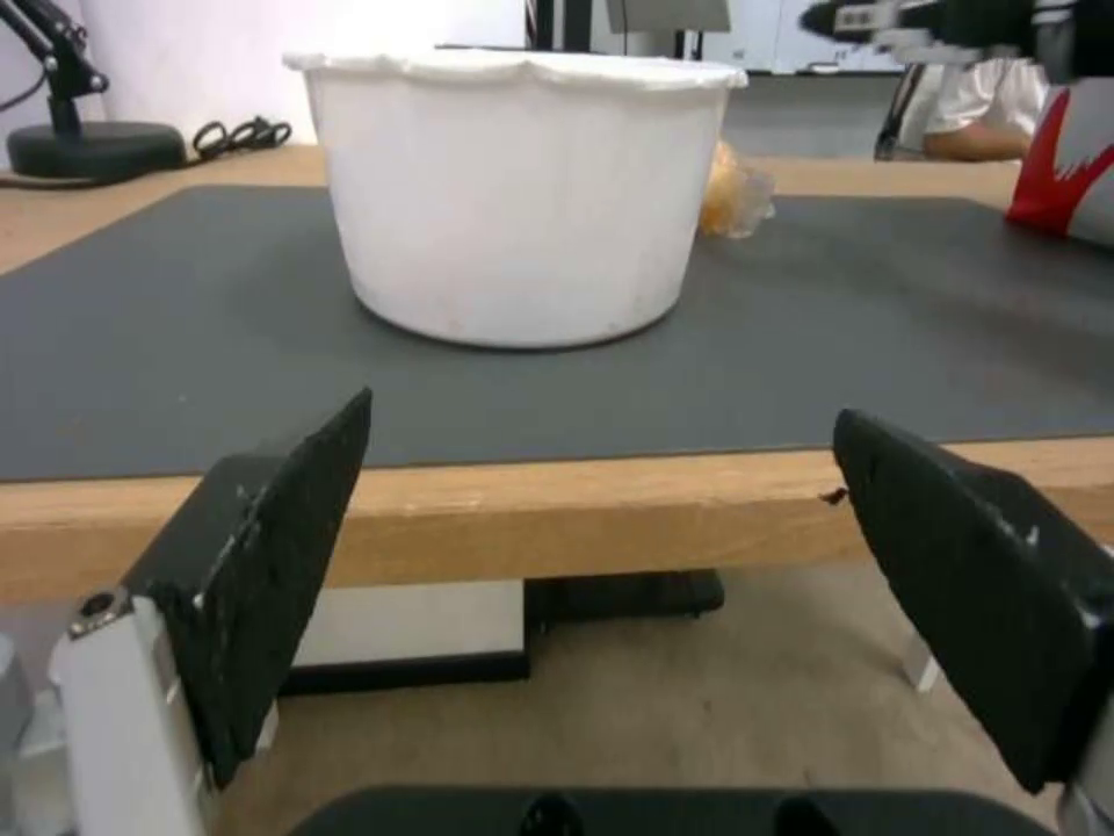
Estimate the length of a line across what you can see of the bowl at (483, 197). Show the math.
True size ≈ 18.4 cm
Edge pixels: (330, 191), (701, 207)
Size in pixels = sqrt((701 - 330)^2 + (207 - 191)^2) = 371 px
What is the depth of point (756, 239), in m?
0.447
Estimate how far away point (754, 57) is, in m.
2.634
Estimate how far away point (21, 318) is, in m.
0.285
